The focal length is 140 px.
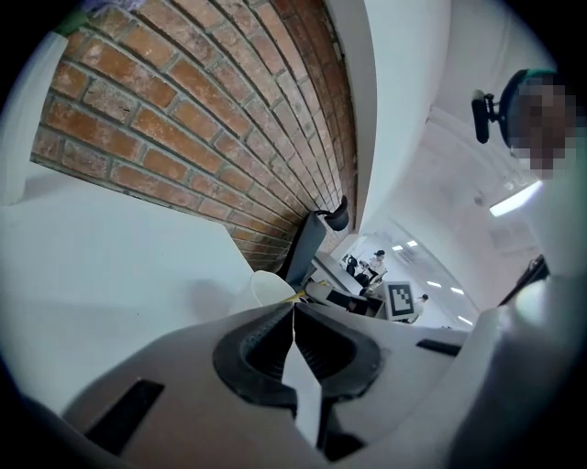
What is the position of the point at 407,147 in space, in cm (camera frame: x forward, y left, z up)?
(108.6, -121.0, 91.7)

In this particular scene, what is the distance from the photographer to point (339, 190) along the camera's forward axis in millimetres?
973

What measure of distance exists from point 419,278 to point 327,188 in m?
5.748

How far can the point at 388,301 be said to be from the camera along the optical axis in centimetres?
18.1

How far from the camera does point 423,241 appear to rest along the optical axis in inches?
84.33

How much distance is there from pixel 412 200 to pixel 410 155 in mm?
1216

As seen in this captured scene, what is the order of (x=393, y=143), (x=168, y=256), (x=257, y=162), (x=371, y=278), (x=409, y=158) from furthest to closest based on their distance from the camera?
(x=371, y=278), (x=409, y=158), (x=393, y=143), (x=257, y=162), (x=168, y=256)

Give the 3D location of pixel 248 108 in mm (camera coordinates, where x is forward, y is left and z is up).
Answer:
(265, 114, 312)

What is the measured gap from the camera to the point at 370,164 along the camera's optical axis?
0.691 m

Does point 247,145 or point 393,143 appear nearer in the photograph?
point 247,145

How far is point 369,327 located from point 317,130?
0.602 meters

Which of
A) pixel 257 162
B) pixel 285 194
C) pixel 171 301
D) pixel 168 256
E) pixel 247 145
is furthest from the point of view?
pixel 285 194

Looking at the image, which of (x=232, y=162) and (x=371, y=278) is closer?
(x=232, y=162)

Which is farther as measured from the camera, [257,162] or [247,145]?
[257,162]

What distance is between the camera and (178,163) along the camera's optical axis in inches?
9.69

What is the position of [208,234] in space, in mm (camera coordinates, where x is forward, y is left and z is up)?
(349, 236, -3)

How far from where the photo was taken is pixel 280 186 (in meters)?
0.538

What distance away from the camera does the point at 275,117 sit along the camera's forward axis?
12.89 inches

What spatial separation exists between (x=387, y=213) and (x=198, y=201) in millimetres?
3185

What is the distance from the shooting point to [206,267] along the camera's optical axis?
10.37 inches

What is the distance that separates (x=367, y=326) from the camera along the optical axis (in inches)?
2.38

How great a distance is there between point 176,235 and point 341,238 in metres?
2.414

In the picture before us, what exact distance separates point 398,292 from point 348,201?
1.212 meters
